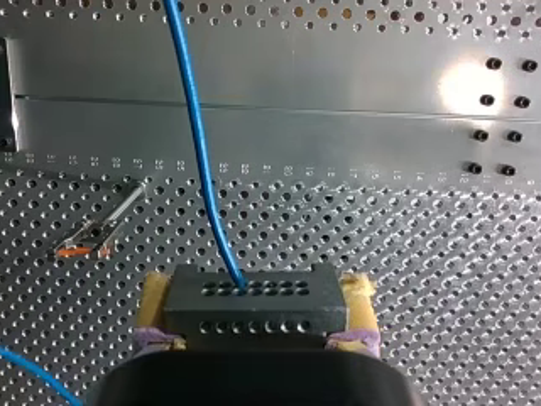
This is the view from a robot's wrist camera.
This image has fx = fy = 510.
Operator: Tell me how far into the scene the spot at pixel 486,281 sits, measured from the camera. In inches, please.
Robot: About 19.7 in.
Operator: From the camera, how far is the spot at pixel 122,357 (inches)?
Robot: That's 20.7 in.
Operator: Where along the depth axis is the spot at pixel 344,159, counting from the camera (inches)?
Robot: Maybe 18.4 in.
